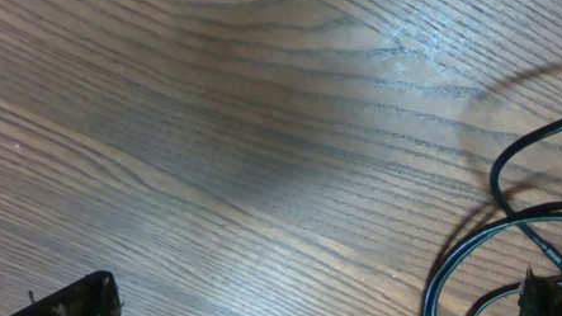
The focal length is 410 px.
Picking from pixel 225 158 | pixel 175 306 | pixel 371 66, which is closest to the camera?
pixel 371 66

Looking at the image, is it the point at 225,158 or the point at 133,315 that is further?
the point at 133,315

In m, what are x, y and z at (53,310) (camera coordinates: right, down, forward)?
(-0.040, 0.027, 0.078)

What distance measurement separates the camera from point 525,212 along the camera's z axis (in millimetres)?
234

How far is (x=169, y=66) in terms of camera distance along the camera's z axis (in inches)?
8.90

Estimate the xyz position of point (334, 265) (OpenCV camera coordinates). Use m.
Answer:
(0.033, 0.067, 0.255)

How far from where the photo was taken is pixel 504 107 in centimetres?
21.7

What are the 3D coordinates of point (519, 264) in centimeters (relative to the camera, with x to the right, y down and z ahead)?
(15.0, 6.7, 24.6)

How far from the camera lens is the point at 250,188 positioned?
244 mm

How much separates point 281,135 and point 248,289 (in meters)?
0.103

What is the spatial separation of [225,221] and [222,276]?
3.8cm

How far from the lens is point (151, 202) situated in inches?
9.89

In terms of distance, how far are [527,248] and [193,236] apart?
205mm

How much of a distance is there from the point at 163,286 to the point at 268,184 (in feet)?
0.315

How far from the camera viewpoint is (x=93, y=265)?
0.877ft

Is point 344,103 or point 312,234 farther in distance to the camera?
point 312,234

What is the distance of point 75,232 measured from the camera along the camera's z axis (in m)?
0.261

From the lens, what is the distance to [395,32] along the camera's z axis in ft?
0.691

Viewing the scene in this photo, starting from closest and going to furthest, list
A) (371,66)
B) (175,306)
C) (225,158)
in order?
(371,66) → (225,158) → (175,306)

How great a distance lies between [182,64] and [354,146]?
0.340 ft

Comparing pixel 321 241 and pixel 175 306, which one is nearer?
pixel 321 241

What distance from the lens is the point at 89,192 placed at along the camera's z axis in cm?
25.2

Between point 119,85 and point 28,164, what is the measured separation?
0.073 m
